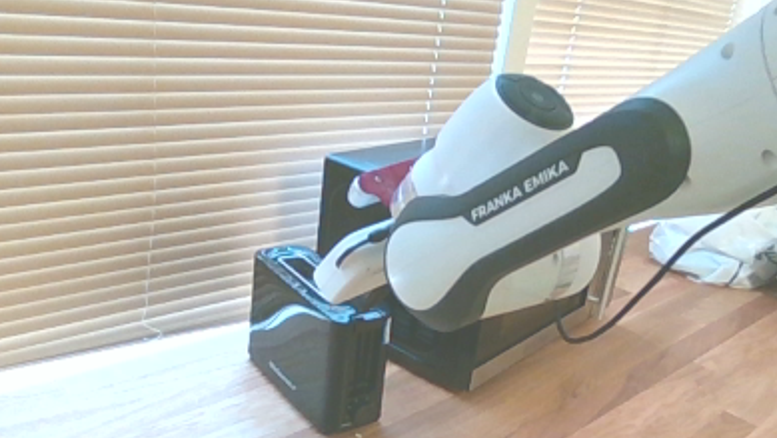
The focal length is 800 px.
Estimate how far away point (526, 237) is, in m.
0.499
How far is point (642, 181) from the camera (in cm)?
44.5
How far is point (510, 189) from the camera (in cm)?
50.2
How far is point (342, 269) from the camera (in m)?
0.699
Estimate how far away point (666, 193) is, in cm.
44.7
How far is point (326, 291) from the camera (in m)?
0.721
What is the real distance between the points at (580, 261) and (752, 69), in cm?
22.2
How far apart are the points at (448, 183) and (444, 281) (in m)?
0.132
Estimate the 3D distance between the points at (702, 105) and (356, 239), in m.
0.340
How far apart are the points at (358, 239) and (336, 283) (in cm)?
4.6
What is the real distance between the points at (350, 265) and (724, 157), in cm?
35.2
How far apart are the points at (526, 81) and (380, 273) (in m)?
0.220
